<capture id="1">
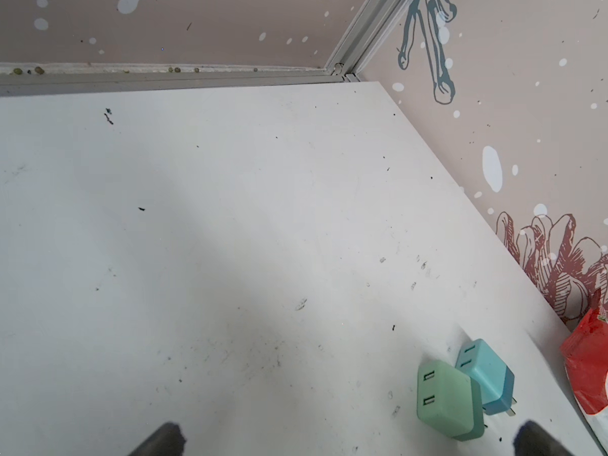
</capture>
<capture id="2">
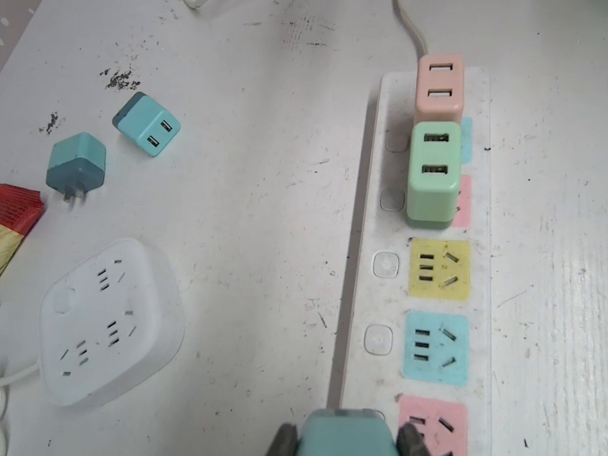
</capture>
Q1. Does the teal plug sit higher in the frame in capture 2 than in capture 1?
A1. Yes

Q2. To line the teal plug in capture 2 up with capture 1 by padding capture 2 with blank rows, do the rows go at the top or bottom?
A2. Top

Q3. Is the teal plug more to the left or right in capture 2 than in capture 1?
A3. Left

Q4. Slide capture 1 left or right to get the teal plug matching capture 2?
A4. Left

